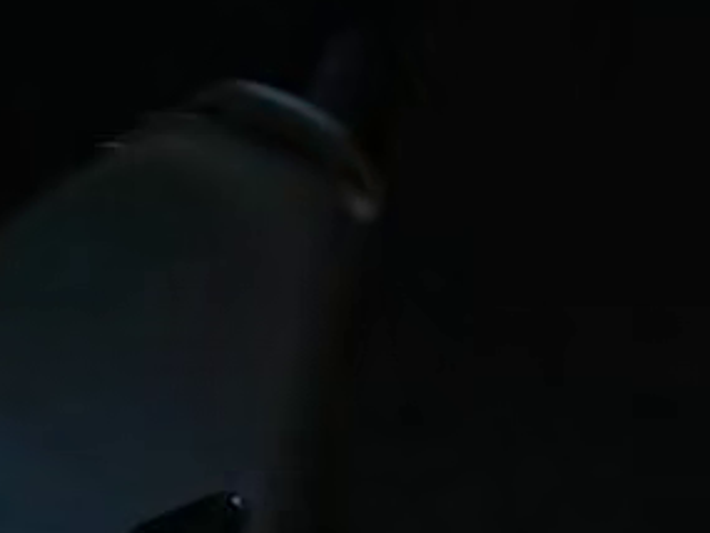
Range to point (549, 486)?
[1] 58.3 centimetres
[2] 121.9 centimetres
1
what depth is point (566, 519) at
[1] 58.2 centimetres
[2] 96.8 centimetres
1
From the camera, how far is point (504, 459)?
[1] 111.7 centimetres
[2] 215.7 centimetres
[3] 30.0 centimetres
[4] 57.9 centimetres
4
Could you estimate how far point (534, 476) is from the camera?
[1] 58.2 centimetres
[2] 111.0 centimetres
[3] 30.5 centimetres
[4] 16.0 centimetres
1
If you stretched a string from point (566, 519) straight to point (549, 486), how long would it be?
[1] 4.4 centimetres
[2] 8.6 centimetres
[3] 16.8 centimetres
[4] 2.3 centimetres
4
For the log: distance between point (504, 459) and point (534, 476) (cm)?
2.2 centimetres
